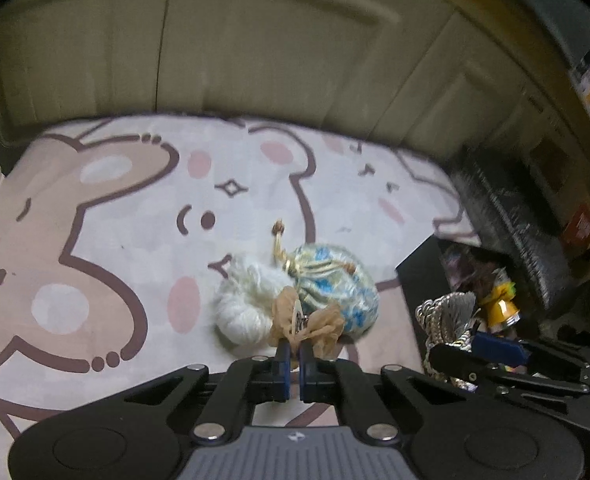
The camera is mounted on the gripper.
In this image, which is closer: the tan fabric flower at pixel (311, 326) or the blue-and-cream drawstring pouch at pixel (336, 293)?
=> The tan fabric flower
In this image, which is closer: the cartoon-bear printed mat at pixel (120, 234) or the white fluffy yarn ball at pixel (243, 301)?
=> The white fluffy yarn ball
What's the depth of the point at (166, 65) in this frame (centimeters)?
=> 30.7 centimeters
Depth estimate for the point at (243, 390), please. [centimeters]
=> 7.6 centimeters
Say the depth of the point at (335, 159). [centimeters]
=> 41.2 centimeters
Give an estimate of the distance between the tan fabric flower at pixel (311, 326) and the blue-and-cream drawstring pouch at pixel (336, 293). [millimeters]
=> 98 millimeters
